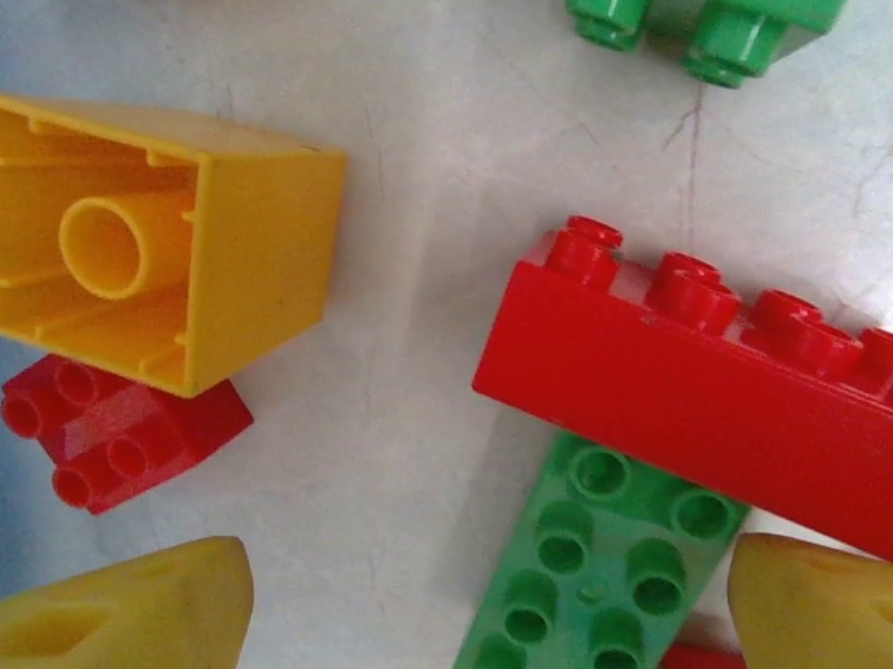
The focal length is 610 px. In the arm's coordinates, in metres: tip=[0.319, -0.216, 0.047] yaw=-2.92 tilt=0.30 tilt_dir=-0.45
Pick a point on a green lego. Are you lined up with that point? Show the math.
Green lego: at (618, 545)
Spot straight below the gripper: (506, 523)
Offset right in the picture ≈ 0.019 m
Offset up in the picture ≈ -0.001 m
Picture right, in the arm's axes = (cos(yaw), sin(yaw)) = (cos(-2.92), sin(-2.92)) = (-0.976, -0.220)
Picture up, in the arm's axes = (-sin(yaw), cos(yaw)) = (0.220, -0.976)
Move = offset right × picture right + offset up × picture up = 0.019 × (-0.976, -0.220) + (-0.001) × (0.220, -0.976) = (-0.019, -0.003) m
Goal = tip + move = (0.319, -0.216) + (-0.019, -0.003) = (0.300, -0.219) m
Distance to move = √((-0.019)² + (-0.003)²) = 0.019 m
Lined up (within 0.02 m)? 0.019 < 0.02, so yes
